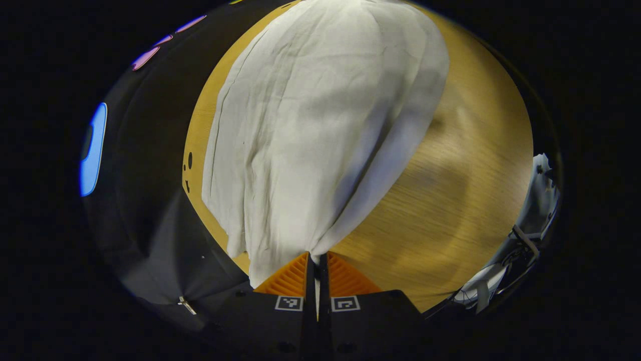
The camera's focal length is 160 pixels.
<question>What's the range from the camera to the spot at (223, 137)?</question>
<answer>0.222 m</answer>
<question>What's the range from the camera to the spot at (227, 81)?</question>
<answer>0.207 m</answer>
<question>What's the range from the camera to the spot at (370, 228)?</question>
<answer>0.124 m</answer>
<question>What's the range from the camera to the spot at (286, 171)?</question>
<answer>0.155 m</answer>
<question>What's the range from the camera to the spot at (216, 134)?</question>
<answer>0.235 m</answer>
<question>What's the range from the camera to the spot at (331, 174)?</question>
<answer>0.132 m</answer>
